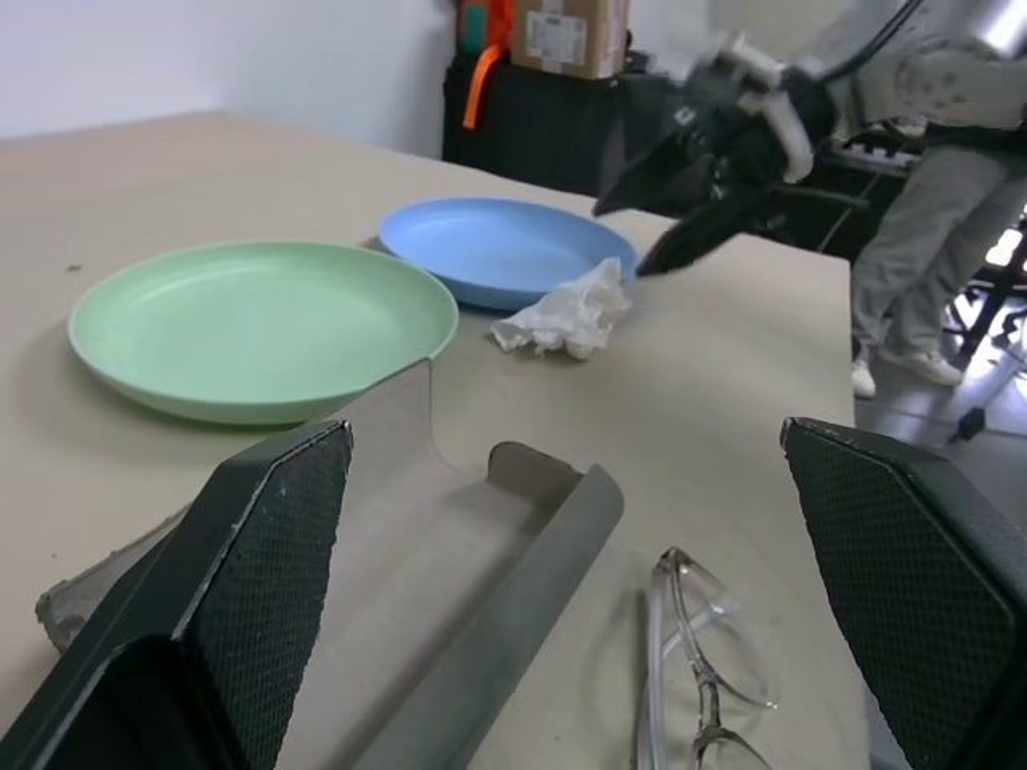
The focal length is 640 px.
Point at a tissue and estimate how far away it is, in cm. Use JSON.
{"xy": [575, 316], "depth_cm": 36.3}
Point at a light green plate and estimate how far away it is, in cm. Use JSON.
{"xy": [230, 332], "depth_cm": 33.1}
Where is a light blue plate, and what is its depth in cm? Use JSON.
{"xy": [501, 255], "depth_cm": 49.4}
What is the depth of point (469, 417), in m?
0.307
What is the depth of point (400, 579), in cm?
21.9
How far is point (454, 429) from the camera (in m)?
0.297
